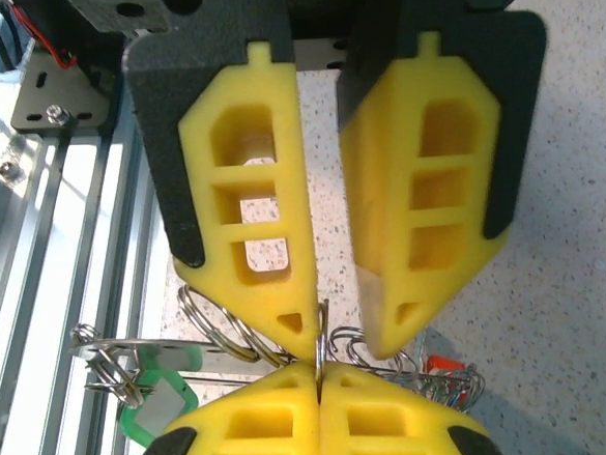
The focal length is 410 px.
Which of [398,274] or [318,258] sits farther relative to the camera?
[318,258]

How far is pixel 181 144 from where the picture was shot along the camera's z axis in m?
0.07

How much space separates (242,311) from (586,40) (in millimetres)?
408

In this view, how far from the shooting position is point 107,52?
12.55 inches

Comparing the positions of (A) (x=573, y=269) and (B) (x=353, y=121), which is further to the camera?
(A) (x=573, y=269)

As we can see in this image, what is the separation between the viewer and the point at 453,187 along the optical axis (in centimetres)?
7.8

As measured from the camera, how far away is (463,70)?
6.7cm

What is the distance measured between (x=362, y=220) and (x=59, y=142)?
0.929ft

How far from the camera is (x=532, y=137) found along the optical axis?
300mm

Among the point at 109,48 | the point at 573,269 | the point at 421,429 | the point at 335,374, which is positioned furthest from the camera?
the point at 109,48

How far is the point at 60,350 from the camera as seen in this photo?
9.36 inches

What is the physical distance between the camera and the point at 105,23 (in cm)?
9.0

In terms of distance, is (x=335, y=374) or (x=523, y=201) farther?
(x=523, y=201)

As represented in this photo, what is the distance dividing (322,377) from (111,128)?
283 mm

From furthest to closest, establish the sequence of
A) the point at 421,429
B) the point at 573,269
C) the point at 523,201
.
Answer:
the point at 523,201
the point at 573,269
the point at 421,429

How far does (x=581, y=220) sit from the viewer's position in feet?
0.89

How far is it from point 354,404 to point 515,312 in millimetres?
215

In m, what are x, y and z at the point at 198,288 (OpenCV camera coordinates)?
(-0.020, 0.012, 0.077)

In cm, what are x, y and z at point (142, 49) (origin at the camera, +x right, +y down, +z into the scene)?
(-2.5, -2.7, 6.3)

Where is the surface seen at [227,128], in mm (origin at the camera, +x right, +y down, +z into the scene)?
(-13, -17, 71)

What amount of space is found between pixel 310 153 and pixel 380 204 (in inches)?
8.65

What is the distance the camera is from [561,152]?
0.29 m

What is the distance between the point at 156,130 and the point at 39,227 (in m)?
0.25
